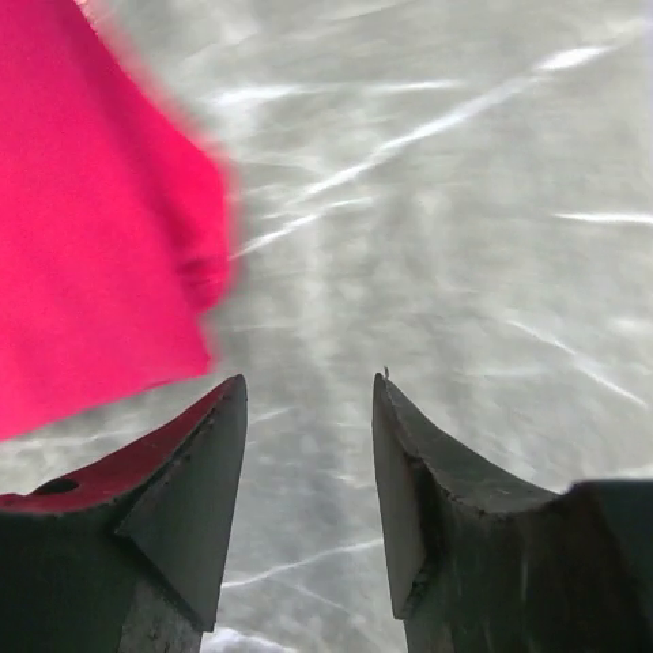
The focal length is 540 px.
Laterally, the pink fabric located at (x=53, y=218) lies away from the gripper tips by 8 centimeters left.
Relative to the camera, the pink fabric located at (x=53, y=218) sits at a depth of 17 centimeters.
